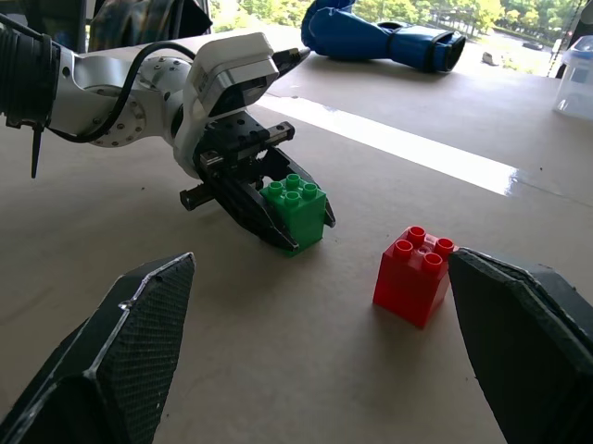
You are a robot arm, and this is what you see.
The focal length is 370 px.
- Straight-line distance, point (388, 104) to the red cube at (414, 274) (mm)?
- 368 mm or so.
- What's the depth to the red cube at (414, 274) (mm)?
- The depth is 187 mm.
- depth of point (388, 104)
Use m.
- Somewhere near 0.496 m.
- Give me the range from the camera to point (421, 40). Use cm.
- 59.5 cm or so.
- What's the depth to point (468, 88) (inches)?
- Roughly 22.2 in from the viewpoint.
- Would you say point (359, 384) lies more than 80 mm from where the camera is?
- Yes
